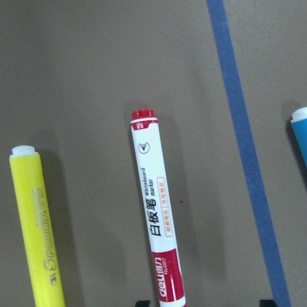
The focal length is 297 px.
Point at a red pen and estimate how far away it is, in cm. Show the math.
Position in the image: (156, 214)
Opposite edges: (144, 210), (170, 207)
Apparent size = √((170 − 144)² + (210 − 207)²) = 26 px
Real size ≈ 1.5 cm
Distance = focal length × real size ÷ apparent size = 297 × 1.5 ÷ 26 = 17.1 cm
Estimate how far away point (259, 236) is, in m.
0.182
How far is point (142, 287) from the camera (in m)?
0.180
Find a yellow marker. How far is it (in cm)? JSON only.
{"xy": [35, 224], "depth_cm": 16.3}
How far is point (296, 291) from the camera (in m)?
0.183
